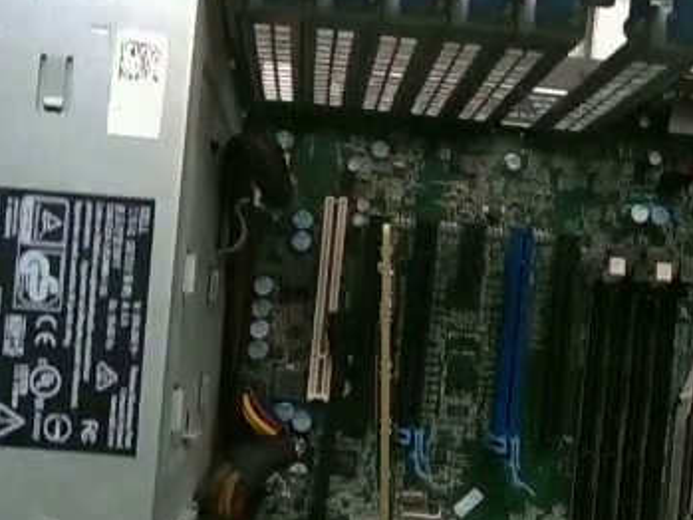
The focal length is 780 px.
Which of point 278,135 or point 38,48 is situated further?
point 278,135

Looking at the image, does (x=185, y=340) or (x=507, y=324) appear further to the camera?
(x=507, y=324)

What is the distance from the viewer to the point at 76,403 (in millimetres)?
190

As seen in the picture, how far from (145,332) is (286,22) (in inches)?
4.43

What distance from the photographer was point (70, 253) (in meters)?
0.19

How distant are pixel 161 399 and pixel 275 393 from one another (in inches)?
5.51

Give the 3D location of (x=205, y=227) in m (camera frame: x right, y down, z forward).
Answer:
(-0.046, -0.010, 0.256)

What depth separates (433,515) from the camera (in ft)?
1.08

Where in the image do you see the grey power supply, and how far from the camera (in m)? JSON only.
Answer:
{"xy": [42, 304], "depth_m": 0.192}

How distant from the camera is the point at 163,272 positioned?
195 mm

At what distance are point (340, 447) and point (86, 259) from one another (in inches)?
6.94

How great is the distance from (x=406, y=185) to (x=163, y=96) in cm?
16.7

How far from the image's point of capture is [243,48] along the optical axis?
0.27 metres

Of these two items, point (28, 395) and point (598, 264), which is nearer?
point (28, 395)

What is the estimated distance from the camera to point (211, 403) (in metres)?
0.30

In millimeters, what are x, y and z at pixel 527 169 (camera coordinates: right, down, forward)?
(80, -39, 352)

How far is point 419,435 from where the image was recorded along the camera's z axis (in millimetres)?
334

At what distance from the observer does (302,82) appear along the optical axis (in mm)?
308

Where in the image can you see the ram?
[386, 403]
